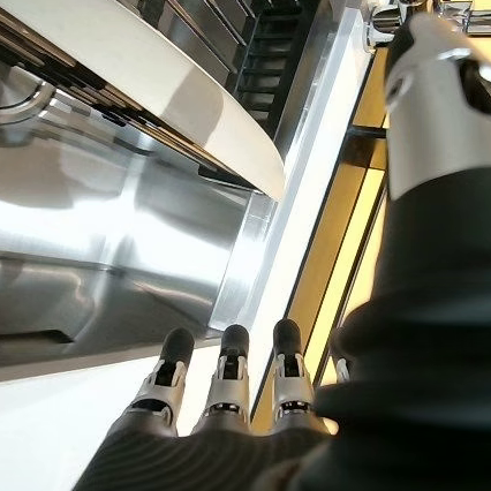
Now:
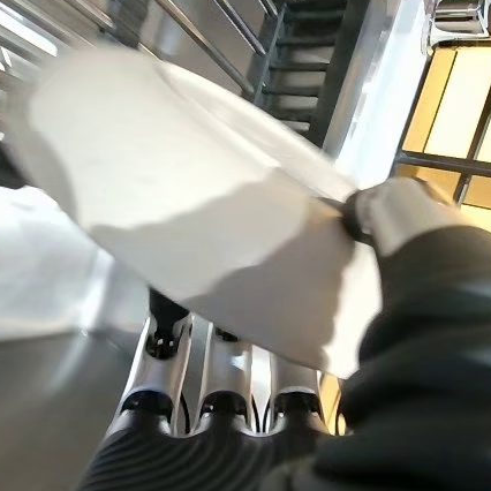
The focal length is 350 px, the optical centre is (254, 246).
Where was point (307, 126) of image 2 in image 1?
[272, 98]
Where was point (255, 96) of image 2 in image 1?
[238, 76]
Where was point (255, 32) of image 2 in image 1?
[239, 30]
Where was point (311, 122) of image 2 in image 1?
[275, 95]
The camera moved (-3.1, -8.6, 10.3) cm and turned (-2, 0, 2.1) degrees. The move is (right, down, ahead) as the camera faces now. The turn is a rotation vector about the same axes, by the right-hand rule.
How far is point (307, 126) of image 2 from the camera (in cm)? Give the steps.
In image 1: (272, 98)
Lens distortion: small
Without the rotation = (272, 98) rotated by (2, 0, -2.1) degrees = (267, 83)
Disparity in y = 83 − 126 = -43 px
Pixels from centre = 83 − 246 = -163 px
Depth = (focal length × move down − pixels from centre × move ahead) ÷ disparity = (350 × (-8.6) − (-163) × 10.3) ÷ (-43) = (-3010 − (-1678.9)) ÷ (-43) = -1331.1 ÷ (-43) = 31.0 cm
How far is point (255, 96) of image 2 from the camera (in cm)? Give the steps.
In image 1: (238, 76)
Lens distortion: small
Without the rotation = (238, 76) rotated by (2, 0, -2.1) degrees = (231, 61)
Disparity in y = 61 − 96 = -35 px
Pixels from centre = 61 − 246 = -185 px
Depth = (focal length × move down − pixels from centre × move ahead) ÷ disparity = (350 × (-8.6) − (-185) × 10.3) ÷ (-35) = (-3010 − (-1905.5)) ÷ (-35) = -1104.5 ÷ (-35) = 31.6 cm
